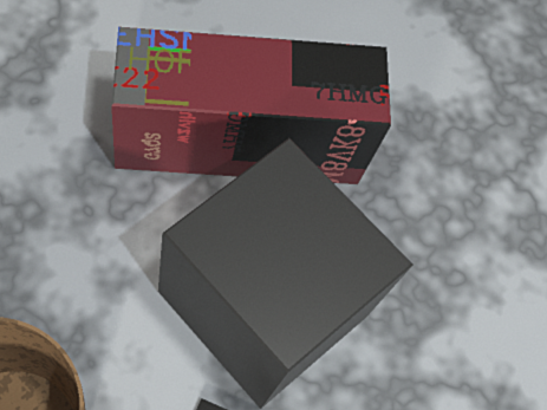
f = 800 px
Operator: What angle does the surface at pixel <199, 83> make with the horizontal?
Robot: 0 deg
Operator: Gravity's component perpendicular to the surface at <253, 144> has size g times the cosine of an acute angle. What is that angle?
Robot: 90 deg
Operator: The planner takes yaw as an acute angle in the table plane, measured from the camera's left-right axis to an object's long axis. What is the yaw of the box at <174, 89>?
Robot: 0 deg
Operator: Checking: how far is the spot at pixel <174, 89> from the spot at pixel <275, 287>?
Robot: 9 cm
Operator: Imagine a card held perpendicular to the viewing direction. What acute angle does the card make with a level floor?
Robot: 27 deg
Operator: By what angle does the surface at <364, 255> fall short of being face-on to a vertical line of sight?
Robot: 0 deg
